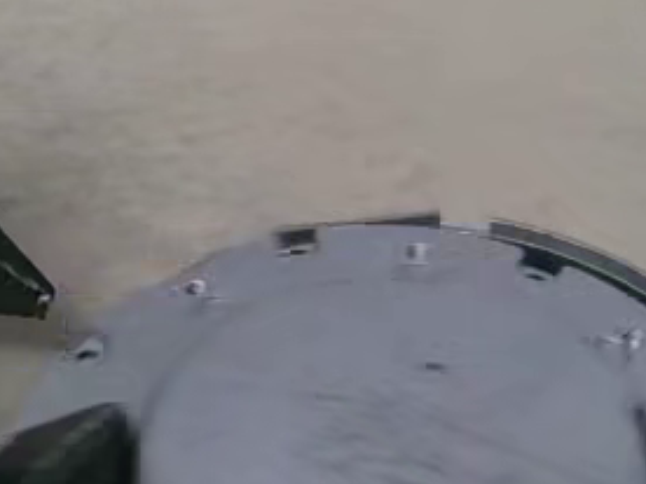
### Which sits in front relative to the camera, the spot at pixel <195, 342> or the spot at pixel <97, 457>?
In the depth comparison of the spot at pixel <195, 342> and the spot at pixel <97, 457>, the closer one is the spot at pixel <97, 457>.

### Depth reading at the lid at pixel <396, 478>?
Along the camera's viewing axis, the lid at pixel <396, 478> is 9.5 cm out.

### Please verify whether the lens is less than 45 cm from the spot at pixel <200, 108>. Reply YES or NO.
YES

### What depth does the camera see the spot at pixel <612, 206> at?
The depth of the spot at pixel <612, 206> is 19.9 cm.

